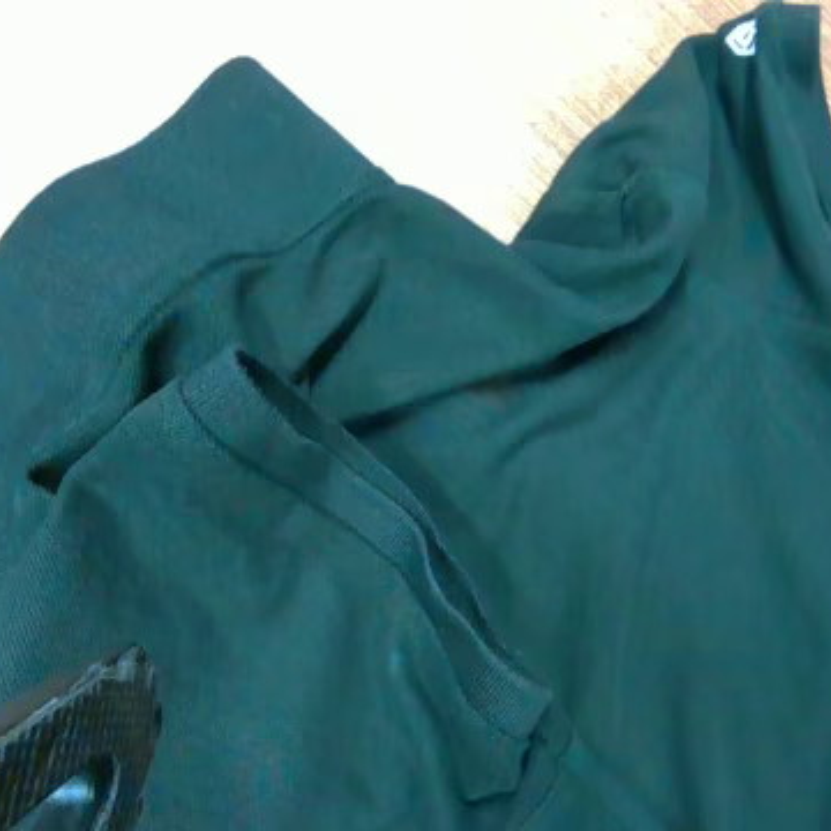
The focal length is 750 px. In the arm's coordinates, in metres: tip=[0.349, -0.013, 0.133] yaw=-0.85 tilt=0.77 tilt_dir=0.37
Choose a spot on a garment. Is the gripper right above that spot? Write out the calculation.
Garment: at (506, 499)
Where the gripper would land: (379, 644)
Gap right in the picture: about 0.041 m
Gap up in the picture: about 0.045 m
Picture right, in the arm's axes = (cos(yaw), sin(yaw)) = (cos(-0.85), sin(-0.85)) = (0.660, -0.751)
Picture up, in the arm's axes = (-sin(yaw), cos(yaw)) = (0.751, 0.660)
Move = gap right * picture right + gap up * picture up = 0.041 * (0.660, -0.751) + 0.045 * (0.751, 0.660) = (0.061, -0.001) m
Goal = tip + move = (0.349, -0.013) + (0.061, -0.001) = (0.410, -0.014) m
Distance to move = sqrt(0.061^2 + (-0.001)^2) = 0.061 m
Lined up (within 0.02 m)? 0.061 >= 0.02, so no
